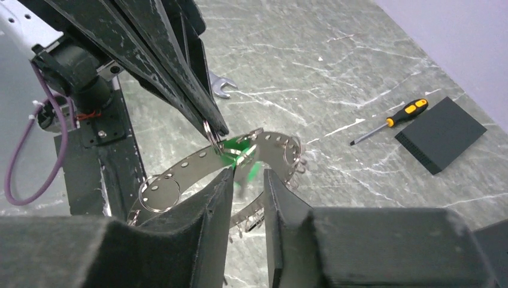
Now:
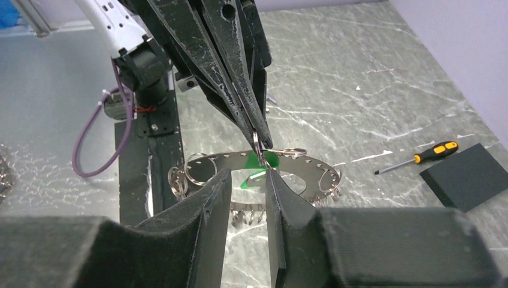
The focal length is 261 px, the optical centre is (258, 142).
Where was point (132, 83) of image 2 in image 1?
[61, 86]
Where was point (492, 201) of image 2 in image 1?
[467, 153]
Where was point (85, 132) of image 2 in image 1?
[18, 153]
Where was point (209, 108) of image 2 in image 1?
[162, 103]
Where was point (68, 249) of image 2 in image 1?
on the gripper
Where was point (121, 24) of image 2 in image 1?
[27, 16]
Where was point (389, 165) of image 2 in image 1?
[364, 134]
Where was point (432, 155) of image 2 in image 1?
[404, 116]
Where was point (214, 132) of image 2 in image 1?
[173, 129]
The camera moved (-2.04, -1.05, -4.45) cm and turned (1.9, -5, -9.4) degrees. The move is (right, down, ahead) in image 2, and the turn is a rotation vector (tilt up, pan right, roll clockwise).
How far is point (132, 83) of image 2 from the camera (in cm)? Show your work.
Same point in image 1: (61, 86)
Lens distortion: small
With the camera's turn undone = (61, 86) rotated by (-1.9, 5, 9.4) degrees = (106, 70)
Disparity in x = 106 − 132 = -26 px
Pixels from centre = 106 − 258 = -152 px
Depth = (focal length × move right − pixels from centre × move ahead) / disparity = (261 × (-2.04) − (-152) × (-4.45)) / (-26) = (-532.44 − 676.4) / (-26) = -1208.84 / (-26) = 46.5 cm
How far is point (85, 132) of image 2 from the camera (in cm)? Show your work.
Same point in image 1: (18, 153)
Lens distortion: small
With the camera's turn undone = (18, 153) rotated by (-1.9, 5, 9.4) degrees = (58, 126)
Disparity in x = 58 − 85 = -27 px
Pixels from centre = 58 − 258 = -200 px
Depth = (focal length × move right − pixels from centre × move ahead) / disparity = (261 × (-2.04) − (-200) × (-4.45)) / (-27) = (-532.44 − 890) / (-27) = -1422.44 / (-27) = 52.7 cm
